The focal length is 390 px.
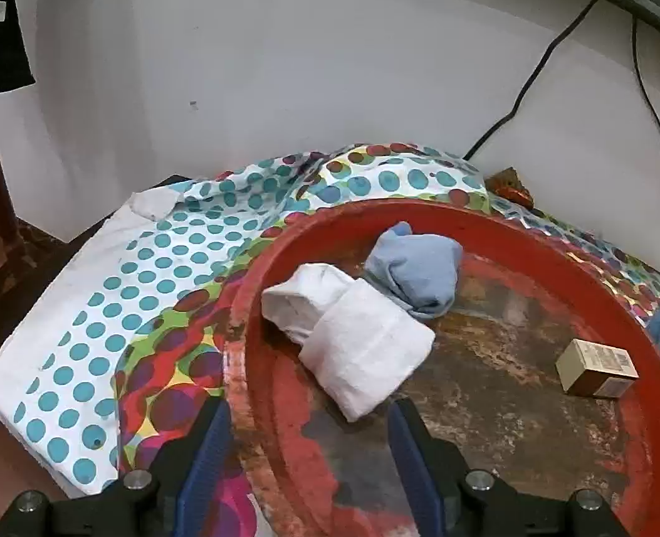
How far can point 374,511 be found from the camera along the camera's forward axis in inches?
5.88

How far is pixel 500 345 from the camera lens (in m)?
0.25

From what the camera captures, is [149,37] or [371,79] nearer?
[371,79]

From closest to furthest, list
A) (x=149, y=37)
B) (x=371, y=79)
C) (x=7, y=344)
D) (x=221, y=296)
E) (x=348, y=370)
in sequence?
(x=348, y=370) → (x=221, y=296) → (x=7, y=344) → (x=371, y=79) → (x=149, y=37)

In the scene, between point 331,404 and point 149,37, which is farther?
point 149,37

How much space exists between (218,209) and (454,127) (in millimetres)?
367

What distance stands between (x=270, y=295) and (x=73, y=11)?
840 millimetres

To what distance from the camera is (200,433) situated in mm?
90

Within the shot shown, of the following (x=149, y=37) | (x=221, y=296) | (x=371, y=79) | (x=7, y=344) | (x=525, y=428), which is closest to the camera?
(x=525, y=428)

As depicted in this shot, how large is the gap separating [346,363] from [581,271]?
0.25 m

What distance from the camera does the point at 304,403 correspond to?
190 mm

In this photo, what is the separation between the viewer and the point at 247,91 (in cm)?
54.5

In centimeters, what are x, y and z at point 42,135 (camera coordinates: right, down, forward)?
(-75.4, -37.6, 77.6)

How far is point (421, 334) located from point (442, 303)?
0.169 ft

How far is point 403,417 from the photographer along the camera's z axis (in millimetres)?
102

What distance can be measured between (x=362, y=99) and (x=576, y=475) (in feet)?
1.60

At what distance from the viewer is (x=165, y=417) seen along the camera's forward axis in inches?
6.62

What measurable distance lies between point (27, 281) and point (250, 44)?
18.27 inches

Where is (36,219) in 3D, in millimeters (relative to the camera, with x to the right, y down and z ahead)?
(-966, -185, 1001)

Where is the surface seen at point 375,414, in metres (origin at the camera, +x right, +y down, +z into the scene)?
(0.025, 0.076, 0.193)

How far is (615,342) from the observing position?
0.26m

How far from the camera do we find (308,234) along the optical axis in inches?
9.88

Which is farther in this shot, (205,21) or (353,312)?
(205,21)
